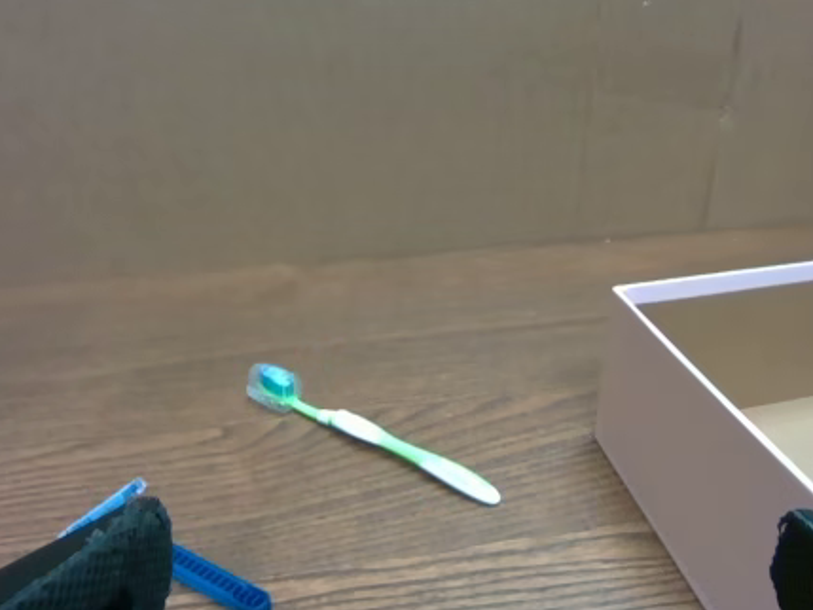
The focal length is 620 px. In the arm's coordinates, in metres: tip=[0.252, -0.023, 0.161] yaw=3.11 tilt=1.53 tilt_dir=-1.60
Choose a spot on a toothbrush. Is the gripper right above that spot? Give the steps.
Toothbrush: pixel (372, 434)
Where the gripper would land: below the image
Offset right in the image ≈ -0.061 m
Offset up in the image ≈ 0.219 m
Image right, in the arm's axes = (cos(yaw), sin(yaw)) = (cos(3.11), sin(3.11)) = (-1.000, 0.032)
Image up, in the arm's axes = (-sin(yaw), cos(yaw)) = (-0.032, -1.000)
Move = offset right × image right + offset up × image up = -0.061 × (-1.000, 0.032) + 0.219 × (-0.032, -1.000) = (0.054, -0.221) m
New position = tip + move = (0.252, -0.023) + (0.054, -0.221) = (0.306, -0.244) m
Length of the move = √(0.054² + (-0.221)²) = 0.228 m
Lined up (within 0.02 m)? 0.228 ≥ 0.02, so no
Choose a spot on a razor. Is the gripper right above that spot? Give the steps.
Razor: pixel (201, 576)
Where the gripper would land: below the image
Offset right in the image ≈ -0.125 m
Offset up in the image ≈ 0.120 m
Image right, in the arm's axes = (cos(yaw), sin(yaw)) = (cos(3.11), sin(3.11)) = (-1.000, 0.032)
Image up, in the arm's axes = (-sin(yaw), cos(yaw)) = (-0.032, -1.000)
Move = offset right × image right + offset up × image up = -0.125 × (-1.000, 0.032) + 0.120 × (-0.032, -1.000) = (0.121, -0.124) m
New position = tip + move = (0.252, -0.023) + (0.121, -0.124) = (0.373, -0.147) m
Length of the move = √(0.121² + (-0.124)²) = 0.173 m
Lined up (within 0.02 m)? 0.173 ≥ 0.02, so no
